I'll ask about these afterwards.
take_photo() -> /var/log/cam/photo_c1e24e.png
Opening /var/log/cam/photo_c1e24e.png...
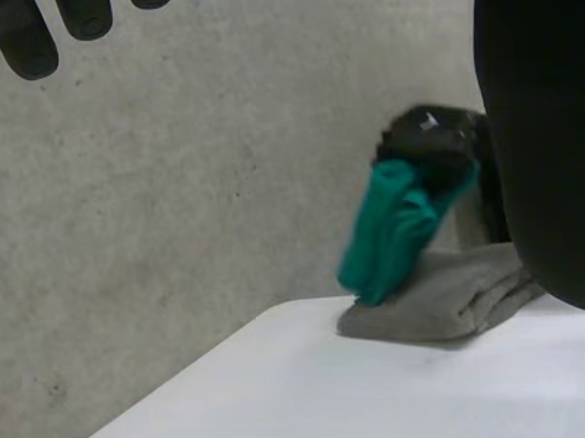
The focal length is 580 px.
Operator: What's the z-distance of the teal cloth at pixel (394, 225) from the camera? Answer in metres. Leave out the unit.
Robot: 0.713
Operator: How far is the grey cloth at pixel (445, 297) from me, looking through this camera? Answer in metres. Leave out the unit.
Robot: 0.650
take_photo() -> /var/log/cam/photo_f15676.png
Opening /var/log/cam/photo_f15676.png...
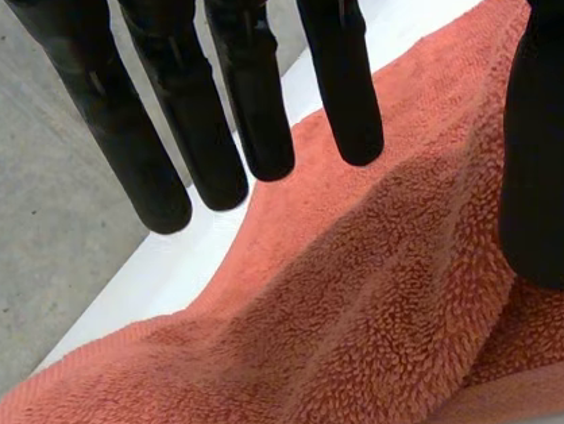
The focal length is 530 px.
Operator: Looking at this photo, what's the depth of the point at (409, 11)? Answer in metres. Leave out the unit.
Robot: 0.419
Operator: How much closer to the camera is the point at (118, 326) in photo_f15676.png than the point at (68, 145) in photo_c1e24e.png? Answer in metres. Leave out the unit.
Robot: 0.383
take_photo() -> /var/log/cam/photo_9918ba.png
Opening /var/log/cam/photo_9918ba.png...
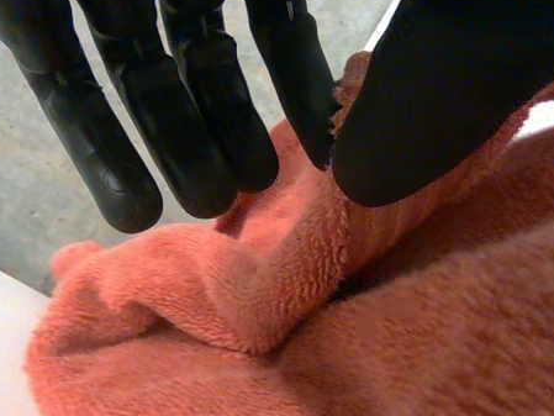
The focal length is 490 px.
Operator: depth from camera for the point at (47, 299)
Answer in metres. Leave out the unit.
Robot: 0.400
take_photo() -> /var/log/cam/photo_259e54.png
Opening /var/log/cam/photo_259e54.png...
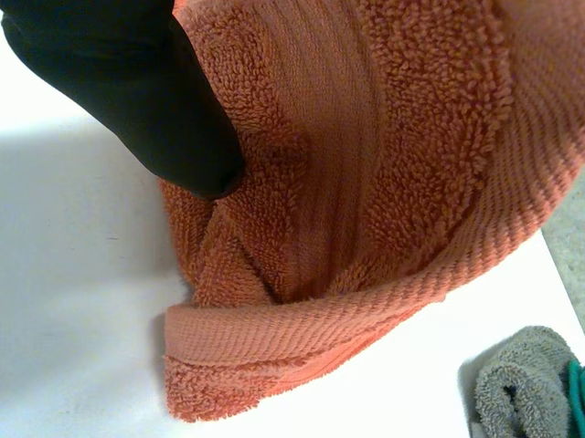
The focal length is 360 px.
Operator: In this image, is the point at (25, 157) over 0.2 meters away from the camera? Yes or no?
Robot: no
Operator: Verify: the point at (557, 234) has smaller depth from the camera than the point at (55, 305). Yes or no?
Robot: no
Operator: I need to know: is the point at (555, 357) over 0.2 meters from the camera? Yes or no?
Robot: yes
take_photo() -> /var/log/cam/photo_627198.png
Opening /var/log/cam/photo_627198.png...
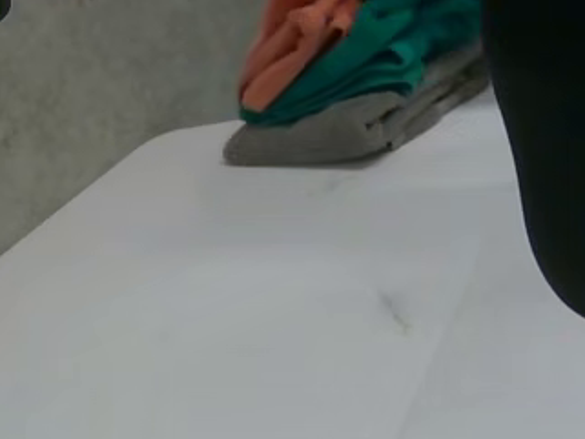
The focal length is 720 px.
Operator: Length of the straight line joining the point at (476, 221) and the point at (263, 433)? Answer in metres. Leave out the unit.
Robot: 0.224
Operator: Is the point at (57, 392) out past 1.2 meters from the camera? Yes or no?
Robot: no
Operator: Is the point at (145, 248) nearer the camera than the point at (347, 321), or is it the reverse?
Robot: point at (347, 321)
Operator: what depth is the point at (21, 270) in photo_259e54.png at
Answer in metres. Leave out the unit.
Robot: 0.117
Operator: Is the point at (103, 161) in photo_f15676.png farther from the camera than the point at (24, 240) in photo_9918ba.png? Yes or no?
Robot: yes
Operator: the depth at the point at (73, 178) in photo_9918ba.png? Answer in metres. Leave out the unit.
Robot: 0.423
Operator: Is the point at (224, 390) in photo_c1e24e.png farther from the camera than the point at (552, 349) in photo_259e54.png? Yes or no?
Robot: yes
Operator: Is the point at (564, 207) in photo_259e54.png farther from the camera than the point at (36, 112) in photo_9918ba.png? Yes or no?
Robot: yes
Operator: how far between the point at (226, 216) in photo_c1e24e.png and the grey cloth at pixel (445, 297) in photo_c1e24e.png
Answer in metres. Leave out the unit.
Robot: 0.444
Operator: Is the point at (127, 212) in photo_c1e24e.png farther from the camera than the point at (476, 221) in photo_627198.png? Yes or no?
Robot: yes
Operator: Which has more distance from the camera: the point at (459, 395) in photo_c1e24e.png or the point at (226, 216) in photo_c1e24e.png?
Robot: point at (226, 216) in photo_c1e24e.png
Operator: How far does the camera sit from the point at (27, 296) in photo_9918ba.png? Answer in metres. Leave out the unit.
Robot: 0.380
